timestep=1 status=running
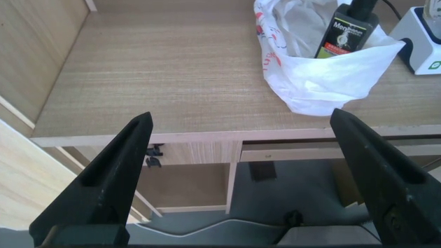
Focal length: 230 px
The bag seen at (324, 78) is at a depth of 0.304 m.
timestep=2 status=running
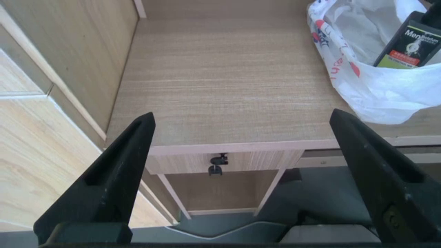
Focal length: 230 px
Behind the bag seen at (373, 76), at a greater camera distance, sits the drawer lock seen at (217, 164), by 0.073 m.
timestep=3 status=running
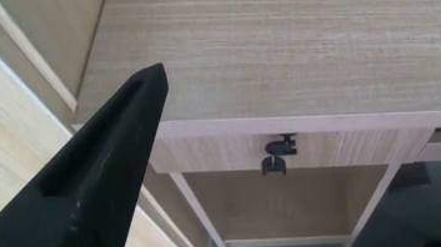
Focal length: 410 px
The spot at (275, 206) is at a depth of 0.880 m.
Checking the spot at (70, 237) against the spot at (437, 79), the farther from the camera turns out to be the spot at (437, 79).
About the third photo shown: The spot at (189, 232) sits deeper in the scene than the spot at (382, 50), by 0.427 m.
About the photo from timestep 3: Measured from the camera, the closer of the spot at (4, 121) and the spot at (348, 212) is the spot at (4, 121).
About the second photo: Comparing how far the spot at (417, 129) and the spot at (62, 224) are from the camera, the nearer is the spot at (62, 224).
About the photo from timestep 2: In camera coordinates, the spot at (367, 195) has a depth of 0.097 m.
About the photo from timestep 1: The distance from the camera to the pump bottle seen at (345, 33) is 0.358 m.
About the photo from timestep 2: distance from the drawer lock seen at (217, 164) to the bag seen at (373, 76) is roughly 0.254 m
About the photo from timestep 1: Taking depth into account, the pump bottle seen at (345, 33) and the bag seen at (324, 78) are 0.112 m apart.
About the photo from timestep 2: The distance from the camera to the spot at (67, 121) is 0.272 m.
